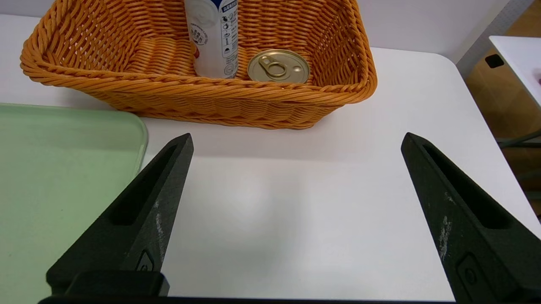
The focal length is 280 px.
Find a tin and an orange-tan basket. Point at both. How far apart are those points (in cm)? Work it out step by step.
Tin: pixel (277, 66), depth ≈ 30.4 cm
Orange-tan basket: pixel (106, 49), depth ≈ 30.0 cm
Offset across the image ≈ 18.9 cm
Depth offset = 30.4 - 30.0 = 0.4 cm
Distance = √(offset across the image² + depth offset²) = √(18.9² + 0.4²) = 18.9 cm
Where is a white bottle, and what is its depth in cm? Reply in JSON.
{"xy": [211, 14], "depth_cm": 24.7}
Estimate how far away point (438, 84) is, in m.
0.395
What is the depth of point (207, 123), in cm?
31.9
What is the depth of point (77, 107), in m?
0.311
